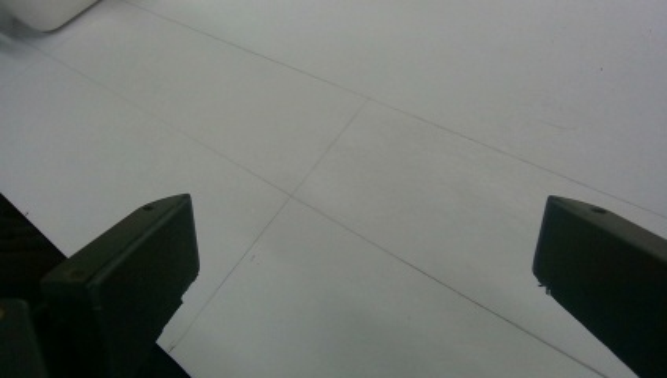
pixel 250,81 camera depth (cm) ... 27.2
pixel 173,145 camera depth (cm) ... 25.0
pixel 501,246 camera depth (cm) ... 18.5
pixel 291,337 camera depth (cm) ... 17.6
pixel 450,158 camera depth (cm) ... 21.5
pixel 290,208 camera depth (cm) ... 21.3
